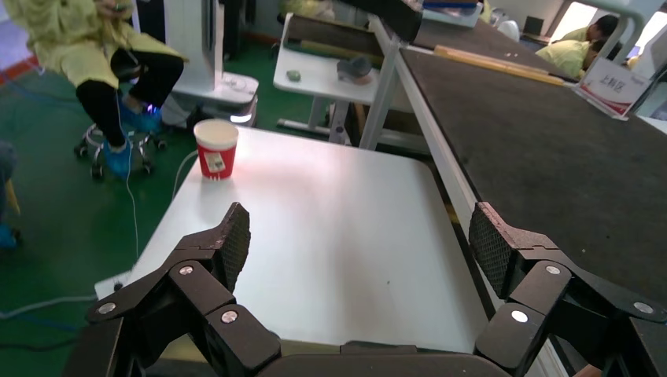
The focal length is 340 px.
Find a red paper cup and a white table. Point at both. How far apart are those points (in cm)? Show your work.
Red paper cup: at (214, 149), depth ≈ 65.1 cm
White table: at (315, 236), depth ≈ 65.3 cm
Difference across the image ≈ 25.2 cm
Depth difference = 65.3 − 65.1 = 0.2 cm
Total distance = √(difference across the image² + depth difference²) = √(25.2² + 0.2²) = 25.2 cm
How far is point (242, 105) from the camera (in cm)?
216.5
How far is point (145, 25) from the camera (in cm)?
214.6
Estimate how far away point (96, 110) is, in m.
1.448
